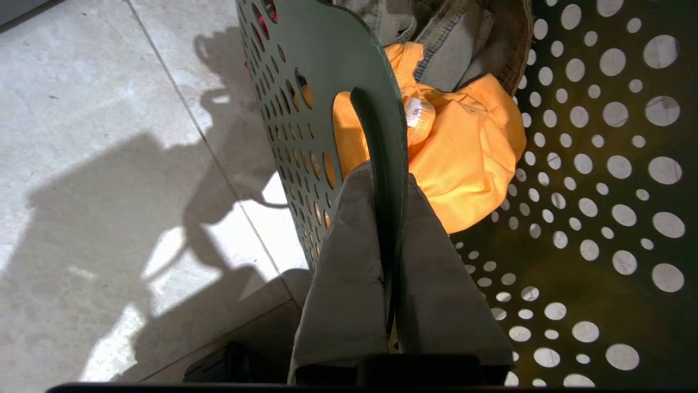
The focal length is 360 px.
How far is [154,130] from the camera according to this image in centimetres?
42.9

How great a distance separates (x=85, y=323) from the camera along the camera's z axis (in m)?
0.440

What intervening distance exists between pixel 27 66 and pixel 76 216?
0.170 metres

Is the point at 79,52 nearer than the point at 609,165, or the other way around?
the point at 609,165

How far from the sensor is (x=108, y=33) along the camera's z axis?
1.308ft

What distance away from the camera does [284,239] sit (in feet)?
1.627

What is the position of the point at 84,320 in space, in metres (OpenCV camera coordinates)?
(-0.328, 0.150, 0.440)

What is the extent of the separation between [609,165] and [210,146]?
1.358 feet

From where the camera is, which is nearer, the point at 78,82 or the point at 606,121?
the point at 606,121

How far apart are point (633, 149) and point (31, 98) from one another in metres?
0.555

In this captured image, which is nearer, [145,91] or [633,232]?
[633,232]

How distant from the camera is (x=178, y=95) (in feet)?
1.412

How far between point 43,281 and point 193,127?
0.255 meters

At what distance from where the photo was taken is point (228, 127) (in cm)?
45.4

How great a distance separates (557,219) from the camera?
28.2 cm

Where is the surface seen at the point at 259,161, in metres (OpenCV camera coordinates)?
(-0.117, -0.052, 0.473)

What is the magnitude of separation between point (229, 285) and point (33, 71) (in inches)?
12.95

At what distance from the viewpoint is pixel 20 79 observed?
15.02 inches

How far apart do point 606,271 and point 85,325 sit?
0.554 m

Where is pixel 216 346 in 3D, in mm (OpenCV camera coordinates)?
(-180, 201, 487)

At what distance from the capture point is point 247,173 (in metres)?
0.470
